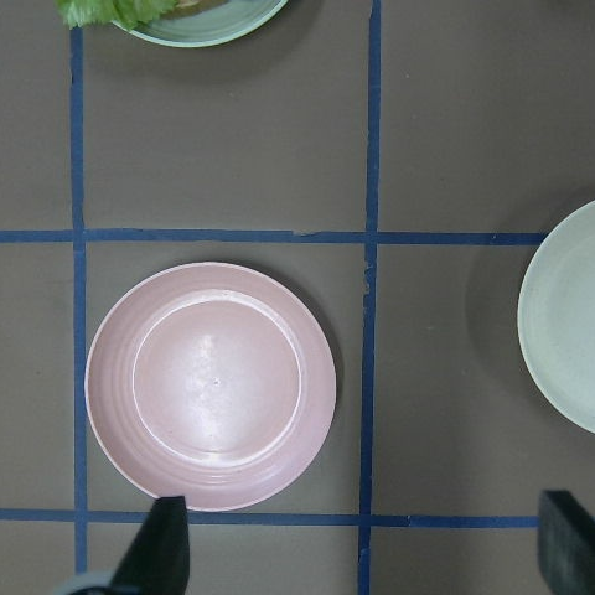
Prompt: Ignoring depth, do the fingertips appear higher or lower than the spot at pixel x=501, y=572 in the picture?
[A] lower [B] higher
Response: B

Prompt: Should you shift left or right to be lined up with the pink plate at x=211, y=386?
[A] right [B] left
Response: B

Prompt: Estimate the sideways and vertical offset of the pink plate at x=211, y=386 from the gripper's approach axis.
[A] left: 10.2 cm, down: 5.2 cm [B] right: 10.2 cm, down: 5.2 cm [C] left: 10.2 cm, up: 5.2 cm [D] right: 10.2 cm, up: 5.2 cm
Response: A

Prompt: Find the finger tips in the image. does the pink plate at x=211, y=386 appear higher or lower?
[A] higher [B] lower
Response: A

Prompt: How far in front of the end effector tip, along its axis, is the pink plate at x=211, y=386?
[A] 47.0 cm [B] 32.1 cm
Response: B

